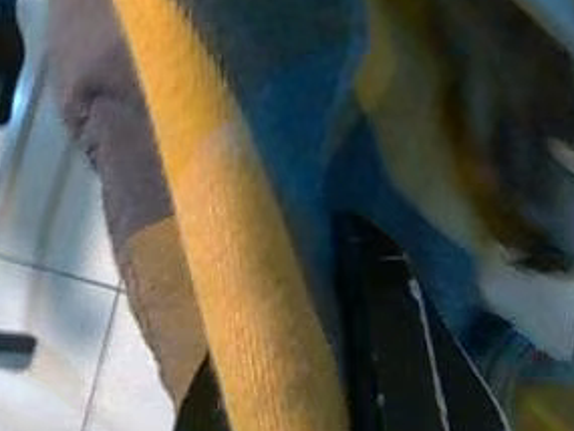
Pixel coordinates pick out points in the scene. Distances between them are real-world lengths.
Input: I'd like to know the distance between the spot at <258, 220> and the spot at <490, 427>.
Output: 2.7 cm
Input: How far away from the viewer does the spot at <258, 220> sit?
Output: 7.0 cm
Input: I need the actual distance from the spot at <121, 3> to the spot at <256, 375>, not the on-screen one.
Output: 3.9 cm
